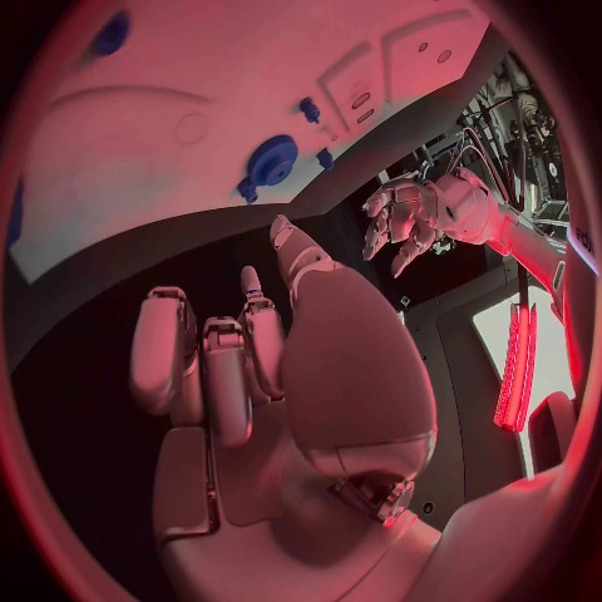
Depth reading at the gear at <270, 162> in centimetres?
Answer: 14.9 centimetres
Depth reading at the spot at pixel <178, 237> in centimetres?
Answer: 18.3 centimetres
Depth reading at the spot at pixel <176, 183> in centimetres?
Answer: 10.7 centimetres
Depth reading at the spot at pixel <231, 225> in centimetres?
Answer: 26.4 centimetres
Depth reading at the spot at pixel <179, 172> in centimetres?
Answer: 10.1 centimetres
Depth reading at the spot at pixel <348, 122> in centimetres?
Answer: 15.2 centimetres
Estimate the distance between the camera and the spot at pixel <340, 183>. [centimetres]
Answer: 40.3 centimetres
